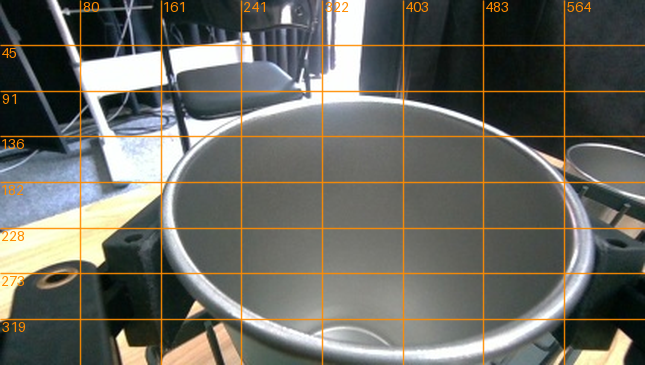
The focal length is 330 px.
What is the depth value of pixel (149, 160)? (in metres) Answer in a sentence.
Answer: Its depth is about 1.49 m.
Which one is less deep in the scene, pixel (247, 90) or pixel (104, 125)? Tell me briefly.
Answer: Going with pixel (247, 90).
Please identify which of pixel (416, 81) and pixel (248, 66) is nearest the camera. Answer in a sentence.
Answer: Pixel (248, 66) is closer to the camera.
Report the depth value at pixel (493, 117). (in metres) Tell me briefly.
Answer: Approximately 1.27 m.
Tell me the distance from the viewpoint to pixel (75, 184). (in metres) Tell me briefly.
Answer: Estimated at 1.35 m.
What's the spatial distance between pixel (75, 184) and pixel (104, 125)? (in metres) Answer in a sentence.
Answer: I'd say 0.31 m.
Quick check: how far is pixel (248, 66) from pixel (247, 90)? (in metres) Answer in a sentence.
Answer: They're about 0.26 m apart.
